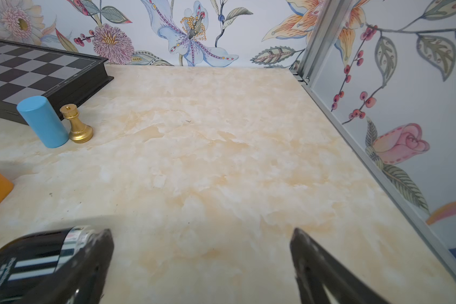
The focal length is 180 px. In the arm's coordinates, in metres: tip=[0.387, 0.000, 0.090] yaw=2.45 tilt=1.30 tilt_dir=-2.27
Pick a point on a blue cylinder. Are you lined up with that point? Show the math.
Blue cylinder: pixel (36, 110)
Spot straight below the gripper: (198, 282)
Offset right in the image ≈ -0.188 m
Offset up in the image ≈ 0.135 m
Image right, in the arm's axes = (cos(yaw), sin(yaw)) = (cos(2.45), sin(2.45)) = (-0.770, 0.638)
Image up, in the arm's axes = (-sin(yaw), cos(yaw)) = (-0.638, -0.770)
Move = offset right × image right + offset up × image up = -0.188 × (-0.770, 0.638) + 0.135 × (-0.638, -0.770) = (0.059, -0.224) m
Target = tip + move = (0.387, 0.000) + (0.059, -0.224) = (0.446, -0.224) m
Distance to move = √(0.059² + (-0.224)²) = 0.232 m
Lined up (within 0.02 m)? 0.232 ≥ 0.02, so no
